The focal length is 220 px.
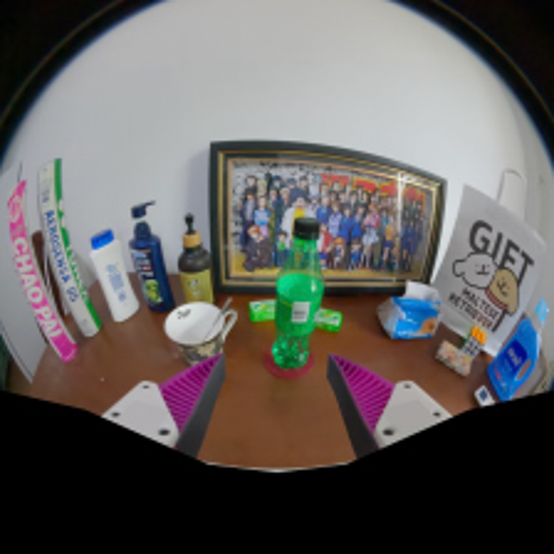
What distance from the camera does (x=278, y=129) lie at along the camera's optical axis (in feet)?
1.383

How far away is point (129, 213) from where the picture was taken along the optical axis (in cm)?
48.8

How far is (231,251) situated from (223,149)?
0.231m

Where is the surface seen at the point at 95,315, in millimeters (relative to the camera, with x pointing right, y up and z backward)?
(-418, -90, -353)

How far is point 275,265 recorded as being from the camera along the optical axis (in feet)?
1.681

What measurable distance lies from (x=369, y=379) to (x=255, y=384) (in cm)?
25.8

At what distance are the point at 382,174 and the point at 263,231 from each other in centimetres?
31.8

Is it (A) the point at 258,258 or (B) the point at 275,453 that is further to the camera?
(A) the point at 258,258

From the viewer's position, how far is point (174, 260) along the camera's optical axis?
1.873 ft

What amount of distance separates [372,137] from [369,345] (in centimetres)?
50.2

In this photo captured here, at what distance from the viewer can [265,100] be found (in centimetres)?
37.8

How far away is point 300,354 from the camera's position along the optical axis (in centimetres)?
32.8

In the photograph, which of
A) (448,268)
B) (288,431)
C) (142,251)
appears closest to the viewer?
(288,431)

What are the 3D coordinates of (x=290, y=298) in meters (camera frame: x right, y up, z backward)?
(0.016, -0.026, -0.259)

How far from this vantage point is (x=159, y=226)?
0.517m

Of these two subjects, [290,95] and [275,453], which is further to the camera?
[290,95]

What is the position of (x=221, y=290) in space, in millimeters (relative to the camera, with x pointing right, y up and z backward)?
(-135, -35, -511)

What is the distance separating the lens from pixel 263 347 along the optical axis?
0.393 m

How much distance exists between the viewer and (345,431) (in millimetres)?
247

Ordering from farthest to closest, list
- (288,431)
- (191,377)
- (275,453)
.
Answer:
(288,431) → (275,453) → (191,377)

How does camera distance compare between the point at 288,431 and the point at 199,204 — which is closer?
the point at 288,431

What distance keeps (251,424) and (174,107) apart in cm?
67.6

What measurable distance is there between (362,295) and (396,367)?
0.775 feet
